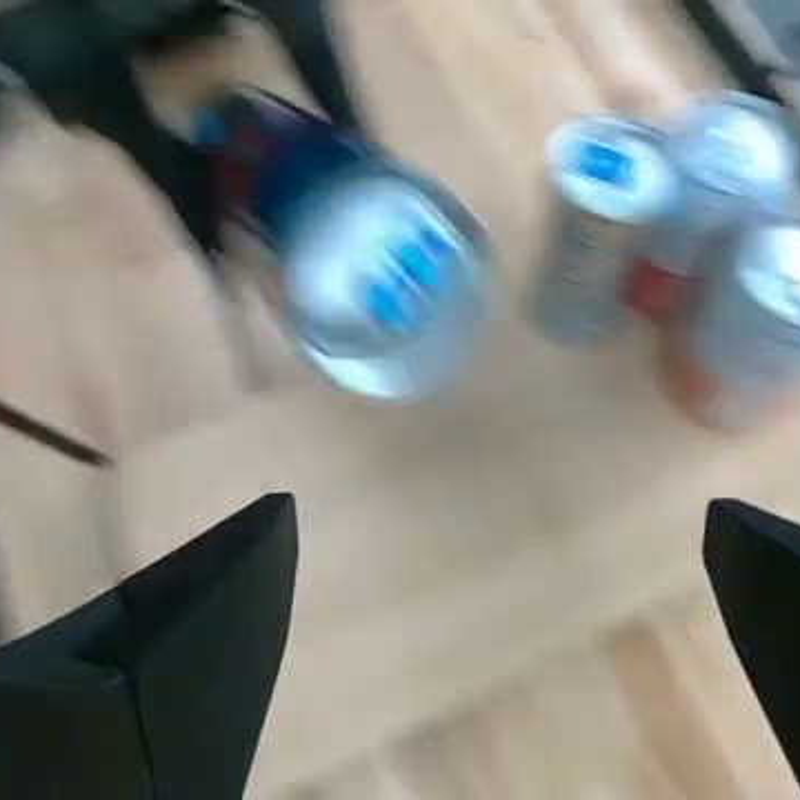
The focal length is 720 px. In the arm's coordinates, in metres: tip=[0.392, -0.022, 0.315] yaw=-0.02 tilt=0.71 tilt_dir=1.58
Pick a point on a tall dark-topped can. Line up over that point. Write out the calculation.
Tall dark-topped can: at (381, 276)
Spot straight below the gripper: (488, 624)
Error right in the picture ≈ -0.028 m
Error up in the picture ≈ 0.064 m
Picture right, in the arm's axes = (cos(yaw), sin(yaw)) = (cos(-0.02), sin(-0.02)) = (1.000, -0.020)
Picture up, in the arm's axes = (-sin(yaw), cos(yaw)) = (0.020, 1.000)
Move = error right × picture right + error up × picture up = -0.028 × (1.000, -0.020) + 0.064 × (0.020, 1.000) = (-0.027, 0.065) m
Goal = tip + move = (0.392, -0.022) + (-0.027, 0.065) = (0.365, 0.043) m
Length of the move = √((-0.027)² + 0.065²) = 0.070 m
Already lined up (within 0.02 m)? 0.070 ≥ 0.02, so no
